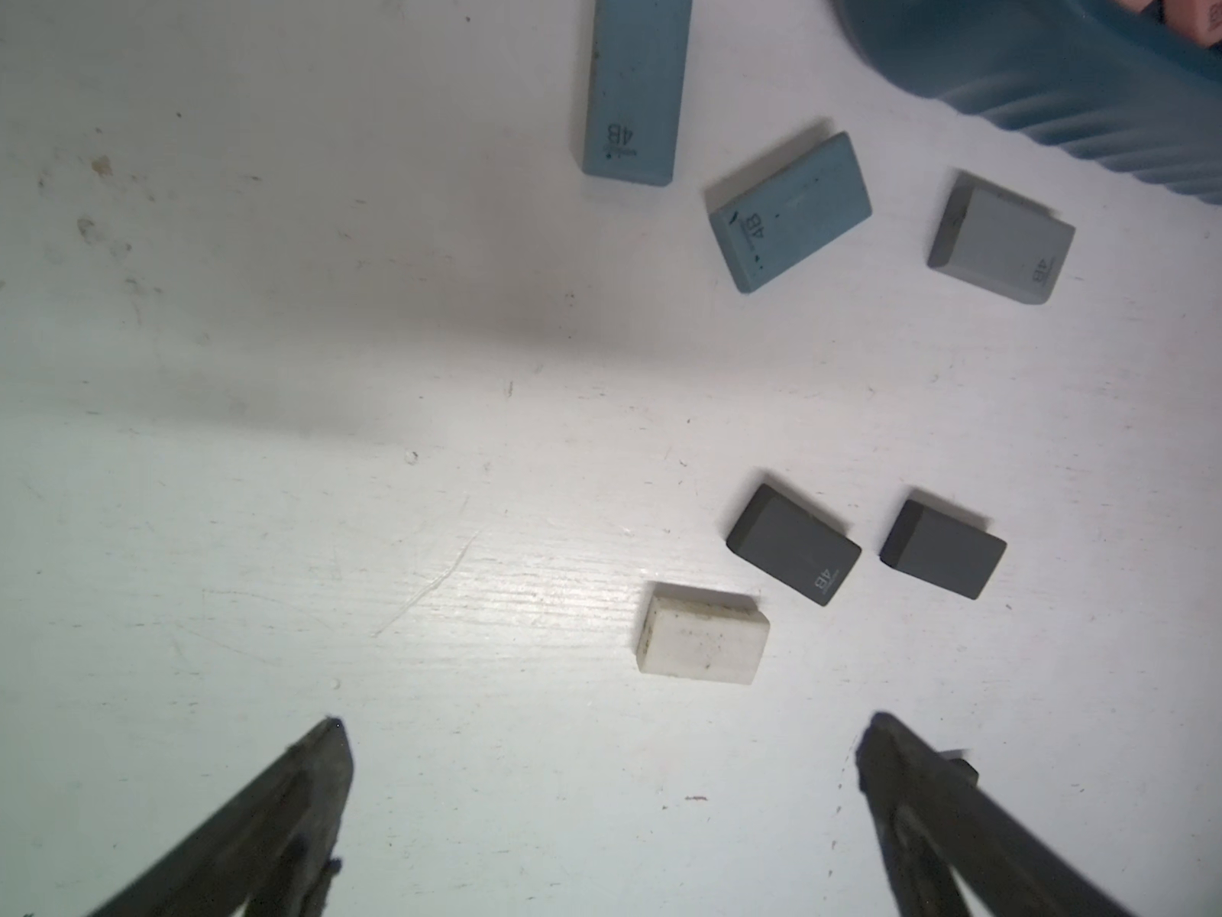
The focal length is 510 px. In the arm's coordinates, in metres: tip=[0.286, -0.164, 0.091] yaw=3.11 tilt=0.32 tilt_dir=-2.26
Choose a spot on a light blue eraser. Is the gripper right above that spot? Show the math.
Light blue eraser: at (640, 33)
Going straight down, the gripper lands at: (562, 556)
Error right in the image ~ 0.023 m
Error up in the image ~ 0.141 m
Image right, in the arm's axes = (cos(yaw), sin(yaw)) = (cos(3.11), sin(3.11)) = (-1.000, 0.032)
Image up, in the arm's axes = (-sin(yaw), cos(yaw)) = (-0.032, -1.000)
Move = error right * image right + error up * image up = 0.023 * (-1.000, 0.032) + 0.141 * (-0.032, -1.000) = (-0.028, -0.140) m
Goal = tip + move = (0.286, -0.164) + (-0.028, -0.140) = (0.258, -0.304) m
Distance to move = sqrt((-0.028)**2 + (-0.140)**2) = 0.143 m
Lined up (within 0.02 m)? 0.143 >= 0.02, so no
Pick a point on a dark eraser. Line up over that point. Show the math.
Dark eraser: at (782, 539)
Going straight down, the gripper lands at: (562, 556)
Error right in the image ~ 0.076 m
Error up in the image ~ 0.002 m
Image right, in the arm's axes = (cos(yaw), sin(yaw)) = (cos(3.11), sin(3.11)) = (-1.000, 0.032)
Image up, in the arm's axes = (-sin(yaw), cos(yaw)) = (-0.032, -1.000)
Move = error right * image right + error up * image up = 0.076 * (-1.000, 0.032) + 0.002 * (-0.032, -1.000) = (-0.076, 0.000) m
Goal = tip + move = (0.286, -0.164) + (-0.076, 0.000) = (0.210, -0.164) m
Distance to move = sqrt((-0.076)**2 + 0.000**2) = 0.076 m
Already lined up (within 0.02 m)? 0.076 >= 0.02, so no
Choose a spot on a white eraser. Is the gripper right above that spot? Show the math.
White eraser: at (701, 638)
Going straight down, the gripper lands at: (562, 556)
Error right in the image ~ 0.047 m
Error up in the image ~ -0.030 m
Image right, in the arm's axes = (cos(yaw), sin(yaw)) = (cos(3.11), sin(3.11)) = (-1.000, 0.032)
Image up, in the arm's axes = (-sin(yaw), cos(yaw)) = (-0.032, -1.000)
Move = error right * image right + error up * image up = 0.047 * (-1.000, 0.032) + (-0.030) * (-0.032, -1.000) = (-0.046, 0.032) m
Goal = tip + move = (0.286, -0.164) + (-0.046, 0.032) = (0.240, -0.132) m
Distance to move = sqrt((-0.046)**2 + 0.032**2) = 0.056 m
Lined up (within 0.02 m)? 0.056 >= 0.02, so no
